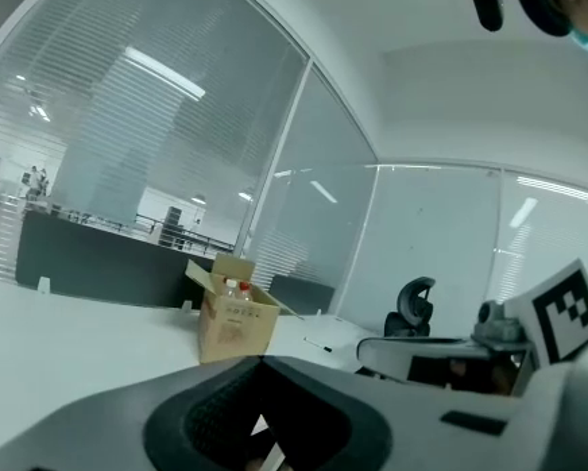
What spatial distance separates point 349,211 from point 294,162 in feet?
2.61

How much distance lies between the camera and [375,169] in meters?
2.11

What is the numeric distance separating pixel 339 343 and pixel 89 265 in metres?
1.23

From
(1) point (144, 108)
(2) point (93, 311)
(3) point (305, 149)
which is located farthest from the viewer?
(3) point (305, 149)

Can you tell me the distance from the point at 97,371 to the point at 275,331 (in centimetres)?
77.3

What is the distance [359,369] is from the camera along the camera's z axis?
0.81 m

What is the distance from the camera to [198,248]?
827 mm

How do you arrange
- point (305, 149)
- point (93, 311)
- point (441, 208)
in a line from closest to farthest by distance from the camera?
point (93, 311) < point (305, 149) < point (441, 208)

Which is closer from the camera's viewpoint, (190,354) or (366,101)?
(190,354)

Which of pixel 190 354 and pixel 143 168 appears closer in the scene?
pixel 190 354

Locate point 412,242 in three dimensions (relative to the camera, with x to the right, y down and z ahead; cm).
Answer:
(104.0, 4.6, 171.8)

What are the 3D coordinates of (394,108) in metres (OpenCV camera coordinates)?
(1.180, -1.444, 2.098)

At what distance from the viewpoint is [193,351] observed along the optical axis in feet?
1.63

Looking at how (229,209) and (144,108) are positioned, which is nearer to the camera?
(144,108)

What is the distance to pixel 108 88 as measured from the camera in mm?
450

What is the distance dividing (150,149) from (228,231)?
19.41 inches

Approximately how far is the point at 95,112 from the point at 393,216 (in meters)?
2.17

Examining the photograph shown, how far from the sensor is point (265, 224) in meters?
1.06

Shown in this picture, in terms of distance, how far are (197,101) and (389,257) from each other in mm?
1815

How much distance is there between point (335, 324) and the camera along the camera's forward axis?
4.881 ft

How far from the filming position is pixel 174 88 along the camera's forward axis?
2.070 feet

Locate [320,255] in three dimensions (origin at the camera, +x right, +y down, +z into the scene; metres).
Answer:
(0.198, 0.149, 1.521)

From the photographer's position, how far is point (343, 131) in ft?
5.07
